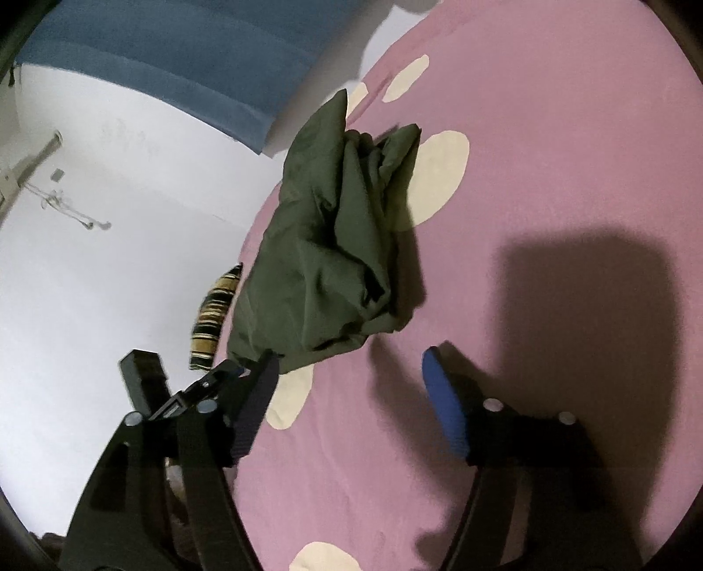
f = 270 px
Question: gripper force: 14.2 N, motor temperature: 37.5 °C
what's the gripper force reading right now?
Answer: the gripper force is 14.2 N.

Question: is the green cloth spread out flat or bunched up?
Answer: it's bunched up in a crumpled heap.

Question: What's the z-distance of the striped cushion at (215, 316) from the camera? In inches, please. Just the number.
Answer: 31.0

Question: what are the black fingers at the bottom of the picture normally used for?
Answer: gripping and picking things up

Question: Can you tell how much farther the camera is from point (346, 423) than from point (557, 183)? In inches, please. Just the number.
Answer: 2.6

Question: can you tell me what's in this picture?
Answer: a dark green cloth sits on a pink surface with cream spots, with gripper fingers in front and a white wall, a striped item and some blue fabric behind.

